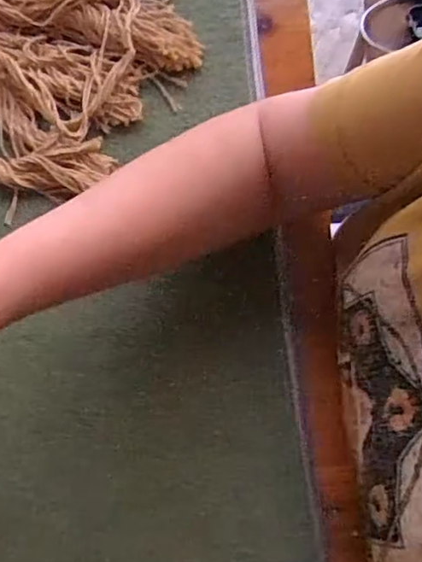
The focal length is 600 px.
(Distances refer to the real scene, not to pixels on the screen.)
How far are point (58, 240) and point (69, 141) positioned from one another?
159 mm

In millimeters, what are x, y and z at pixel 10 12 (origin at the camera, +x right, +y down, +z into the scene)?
(-152, -203, 434)

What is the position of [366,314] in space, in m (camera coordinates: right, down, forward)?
(0.083, 0.017, 0.328)

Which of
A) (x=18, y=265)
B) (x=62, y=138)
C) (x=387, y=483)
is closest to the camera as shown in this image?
(x=18, y=265)

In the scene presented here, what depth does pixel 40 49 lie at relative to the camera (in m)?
0.437

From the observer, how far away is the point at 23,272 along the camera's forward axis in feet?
0.913

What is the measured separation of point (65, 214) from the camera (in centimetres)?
30.7

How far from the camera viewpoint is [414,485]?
11.60 inches

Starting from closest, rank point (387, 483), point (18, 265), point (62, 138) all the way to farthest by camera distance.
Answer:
point (18, 265), point (387, 483), point (62, 138)

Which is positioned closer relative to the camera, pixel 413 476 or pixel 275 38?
pixel 413 476

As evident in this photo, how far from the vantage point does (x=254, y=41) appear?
461 millimetres

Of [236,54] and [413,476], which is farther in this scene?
[236,54]

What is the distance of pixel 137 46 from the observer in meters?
0.437

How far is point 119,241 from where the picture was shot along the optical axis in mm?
313

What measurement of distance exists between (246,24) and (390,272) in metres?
0.257

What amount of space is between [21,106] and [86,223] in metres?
0.186

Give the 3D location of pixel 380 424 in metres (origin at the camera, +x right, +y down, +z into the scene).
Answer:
(0.085, 0.071, 0.318)

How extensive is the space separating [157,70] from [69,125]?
0.081 meters

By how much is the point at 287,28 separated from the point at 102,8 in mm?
148

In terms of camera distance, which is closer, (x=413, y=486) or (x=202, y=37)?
(x=413, y=486)

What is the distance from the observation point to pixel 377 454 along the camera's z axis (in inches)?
12.51

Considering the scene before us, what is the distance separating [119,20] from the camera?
0.444 m
